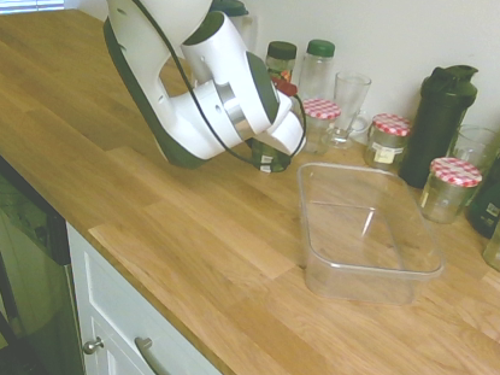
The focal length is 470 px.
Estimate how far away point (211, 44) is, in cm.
61.3
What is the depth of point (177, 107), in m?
0.638
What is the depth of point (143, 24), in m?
0.472
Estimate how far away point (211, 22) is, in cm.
62.7
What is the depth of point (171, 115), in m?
0.643
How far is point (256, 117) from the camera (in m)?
0.726
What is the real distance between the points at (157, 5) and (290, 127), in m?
0.336
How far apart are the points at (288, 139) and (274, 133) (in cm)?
3.3
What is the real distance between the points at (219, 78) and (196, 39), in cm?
5.9
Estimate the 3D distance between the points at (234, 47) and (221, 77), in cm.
4.8
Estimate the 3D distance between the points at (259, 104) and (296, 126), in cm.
7.1
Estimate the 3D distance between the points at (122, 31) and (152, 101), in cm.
17.8
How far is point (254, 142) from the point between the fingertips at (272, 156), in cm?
4.4
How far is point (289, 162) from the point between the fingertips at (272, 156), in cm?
5.1
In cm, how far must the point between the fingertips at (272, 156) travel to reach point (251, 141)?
5.2
